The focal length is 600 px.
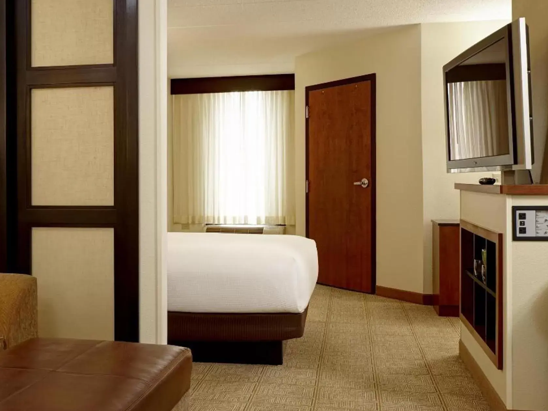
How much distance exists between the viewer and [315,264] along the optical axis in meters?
4.16

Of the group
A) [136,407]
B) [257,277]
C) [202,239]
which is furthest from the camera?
[202,239]

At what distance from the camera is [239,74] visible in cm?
761

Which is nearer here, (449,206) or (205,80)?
(449,206)

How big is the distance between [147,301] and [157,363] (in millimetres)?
859

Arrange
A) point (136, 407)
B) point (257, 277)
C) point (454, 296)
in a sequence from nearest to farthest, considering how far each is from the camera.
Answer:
point (136, 407)
point (257, 277)
point (454, 296)

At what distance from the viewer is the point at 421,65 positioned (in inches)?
211

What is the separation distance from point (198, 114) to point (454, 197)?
3.66 m

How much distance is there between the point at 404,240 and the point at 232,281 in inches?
105

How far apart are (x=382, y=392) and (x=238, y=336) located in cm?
83

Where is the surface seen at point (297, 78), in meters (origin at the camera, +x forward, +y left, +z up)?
(6.67, -0.25, 1.39)

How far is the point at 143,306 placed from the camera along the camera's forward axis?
2.56 meters

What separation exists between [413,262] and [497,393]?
2.75 meters

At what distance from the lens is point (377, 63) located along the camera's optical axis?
5764 millimetres

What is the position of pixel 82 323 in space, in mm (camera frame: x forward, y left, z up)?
(2611, 853, -526)

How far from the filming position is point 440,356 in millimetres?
3711

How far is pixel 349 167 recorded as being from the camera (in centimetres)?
605

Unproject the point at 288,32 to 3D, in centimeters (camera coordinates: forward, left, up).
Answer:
(564, -12, 161)

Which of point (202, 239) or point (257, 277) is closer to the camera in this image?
point (257, 277)

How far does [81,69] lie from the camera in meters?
2.58

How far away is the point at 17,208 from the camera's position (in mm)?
2658

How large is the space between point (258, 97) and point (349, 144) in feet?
6.69
